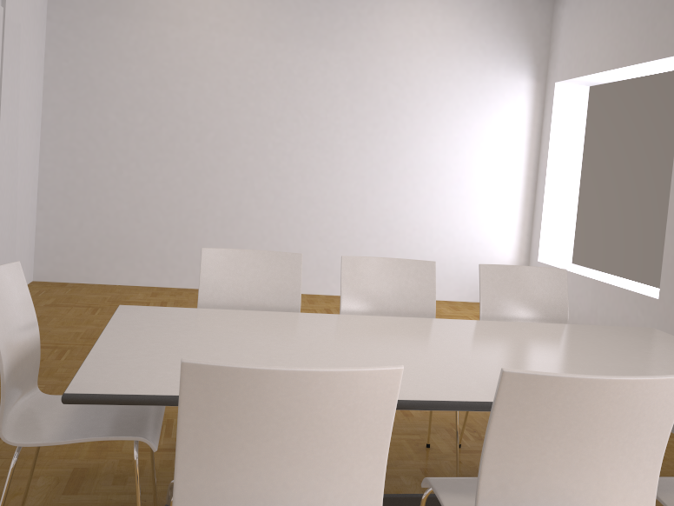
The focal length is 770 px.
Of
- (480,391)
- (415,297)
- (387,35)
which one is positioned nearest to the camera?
(480,391)

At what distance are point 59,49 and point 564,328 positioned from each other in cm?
599

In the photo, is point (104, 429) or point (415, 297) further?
point (415, 297)

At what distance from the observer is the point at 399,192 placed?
26.9ft

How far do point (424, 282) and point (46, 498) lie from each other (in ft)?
6.17

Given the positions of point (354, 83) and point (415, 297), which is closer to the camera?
point (415, 297)

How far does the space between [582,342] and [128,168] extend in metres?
5.70

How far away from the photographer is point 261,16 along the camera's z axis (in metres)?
7.77

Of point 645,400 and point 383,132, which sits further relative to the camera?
point 383,132

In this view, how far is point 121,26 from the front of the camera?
24.8ft

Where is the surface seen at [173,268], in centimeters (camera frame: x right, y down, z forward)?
(-166, 15, 793)

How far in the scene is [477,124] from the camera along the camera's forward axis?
8.26 metres

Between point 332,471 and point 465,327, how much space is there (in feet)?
5.28

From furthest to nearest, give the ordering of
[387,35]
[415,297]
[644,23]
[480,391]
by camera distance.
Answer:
1. [387,35]
2. [644,23]
3. [415,297]
4. [480,391]

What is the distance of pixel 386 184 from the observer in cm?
818

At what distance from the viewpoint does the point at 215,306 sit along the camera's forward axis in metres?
3.58

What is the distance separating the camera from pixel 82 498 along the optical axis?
3047 millimetres

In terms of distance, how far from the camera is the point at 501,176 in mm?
8375

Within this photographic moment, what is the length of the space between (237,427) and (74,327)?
4580 millimetres

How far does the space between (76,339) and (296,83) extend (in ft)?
11.9

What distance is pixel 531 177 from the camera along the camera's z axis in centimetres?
843

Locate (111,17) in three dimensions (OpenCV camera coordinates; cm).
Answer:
(-220, -230, 755)

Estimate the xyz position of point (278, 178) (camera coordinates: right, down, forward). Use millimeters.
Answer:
(-605, -771, 7987)
